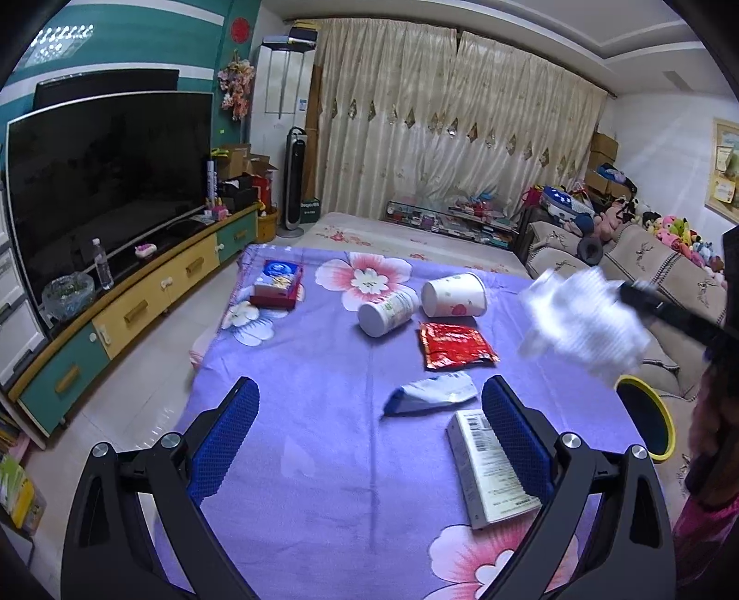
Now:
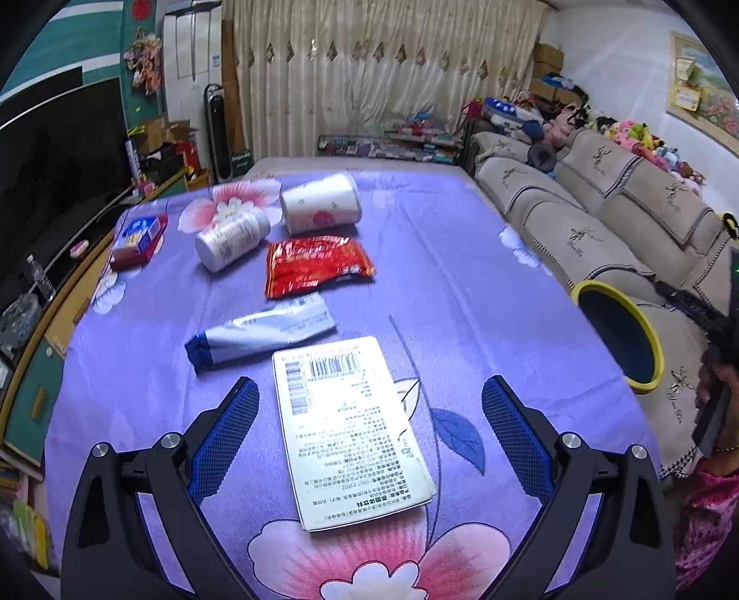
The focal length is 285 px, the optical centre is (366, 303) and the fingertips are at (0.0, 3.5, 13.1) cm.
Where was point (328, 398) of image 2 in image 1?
[495, 442]
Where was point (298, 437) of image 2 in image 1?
[482, 465]
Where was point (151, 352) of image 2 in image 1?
[326, 396]
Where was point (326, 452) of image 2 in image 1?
[498, 473]
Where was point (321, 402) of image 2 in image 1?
[492, 444]
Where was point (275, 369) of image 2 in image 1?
[457, 421]
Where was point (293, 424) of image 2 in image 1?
[478, 457]
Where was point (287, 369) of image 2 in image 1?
[469, 422]
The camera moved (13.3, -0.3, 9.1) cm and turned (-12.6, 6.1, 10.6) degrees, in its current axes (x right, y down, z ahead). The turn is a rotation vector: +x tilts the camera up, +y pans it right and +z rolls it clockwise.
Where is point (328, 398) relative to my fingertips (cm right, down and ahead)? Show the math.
Match in image 1: (495, 442)
Lens distortion: too large to triangulate
Depth by eye ~ 16.1 cm
Right of the camera ~ -2.3 cm
Down from the camera ~ 5.6 cm
From the fingertips = (right, down, depth) - fingertips = (-2.3, 5.6, 16.1) - (0.0, 3.5, 13.1) = (-2.3, 2.1, 3.0) cm
Between the fingers? no
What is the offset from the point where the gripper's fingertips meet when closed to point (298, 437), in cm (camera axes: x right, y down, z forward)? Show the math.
Match in image 1: (482, 465)
Lens distortion: too large to triangulate
Depth by eye ~ 14.2 cm
Right of the camera ~ -3.8 cm
Down from the camera ~ 7.4 cm
From the fingertips = (right, down, depth) - fingertips = (-3.8, 7.4, 14.2) - (0.0, 3.5, 13.1) = (-3.8, 3.9, 1.1) cm
Between the fingers? no
